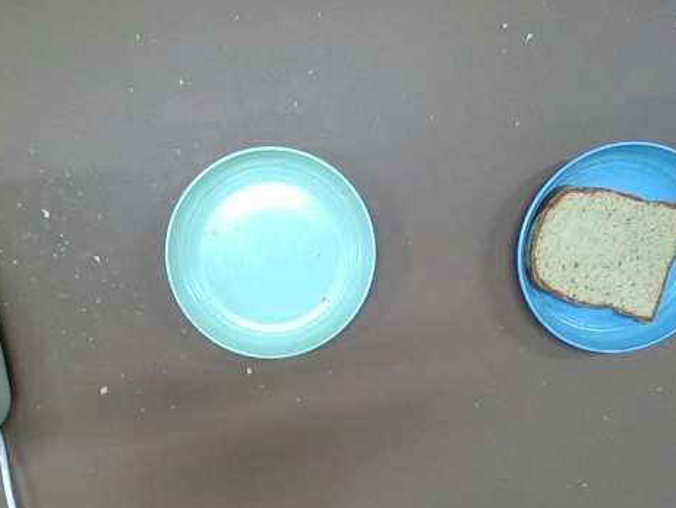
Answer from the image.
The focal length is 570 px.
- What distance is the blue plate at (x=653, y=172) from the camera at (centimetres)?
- Roughly 53.8cm from the viewpoint.
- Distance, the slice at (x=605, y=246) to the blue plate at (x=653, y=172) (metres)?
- It's about 0.089m.
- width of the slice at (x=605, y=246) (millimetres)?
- It's about 137mm across.
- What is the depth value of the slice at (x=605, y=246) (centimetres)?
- Roughly 53.0cm.
